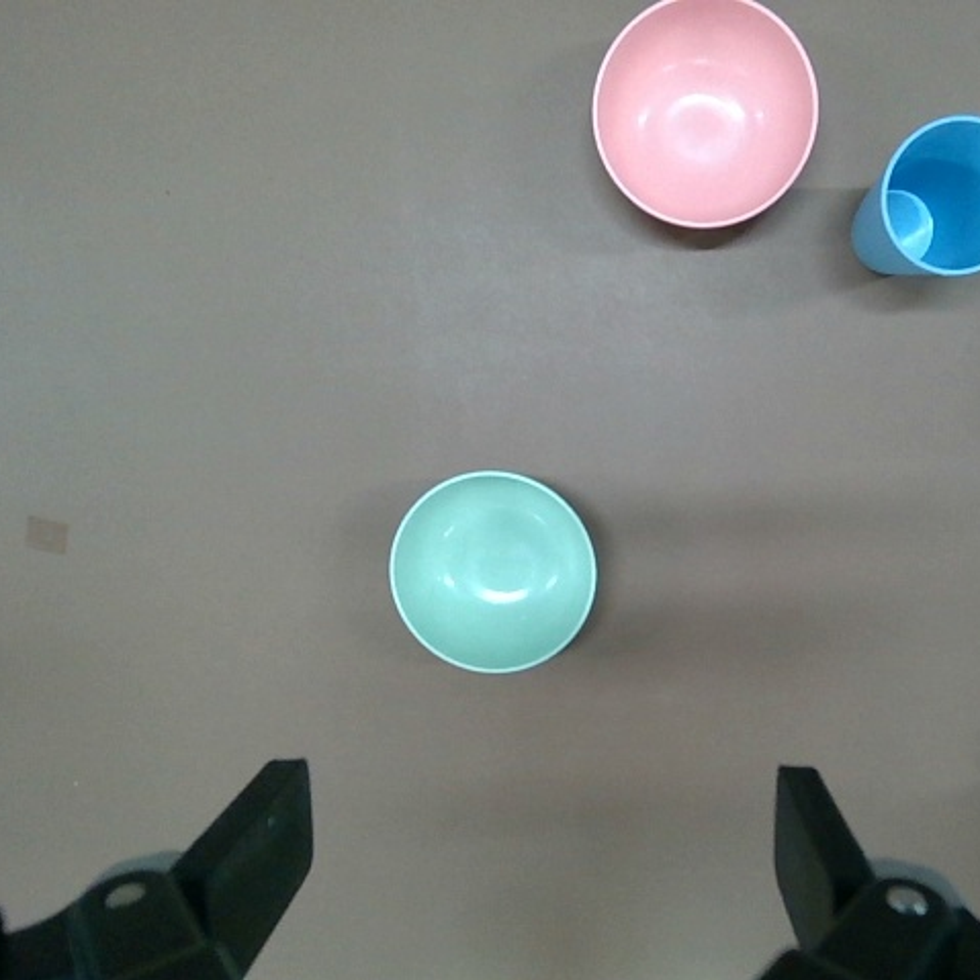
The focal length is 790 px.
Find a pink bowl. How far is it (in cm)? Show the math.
Pixel: (704, 97)
Edge pixels: (594, 113), (817, 113)
Apparent span = 817 - 594 = 223 px
Physical span ≈ 13.7 cm
Depth = focal length × physical span / apparent span = 790 × 13.7 / 223 = 48.5 cm
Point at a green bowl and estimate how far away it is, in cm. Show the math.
Pixel: (490, 563)
Edge pixels: (389, 571), (596, 571)
Apparent span = 596 - 389 = 207 px
Physical span ≈ 13.6 cm
Depth = focal length × physical span / apparent span = 790 × 13.6 / 207 = 51.9 cm
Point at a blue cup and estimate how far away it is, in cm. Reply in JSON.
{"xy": [950, 205], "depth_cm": 50.3}
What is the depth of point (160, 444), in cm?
56.2
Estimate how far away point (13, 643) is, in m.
0.584
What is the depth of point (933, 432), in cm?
55.1
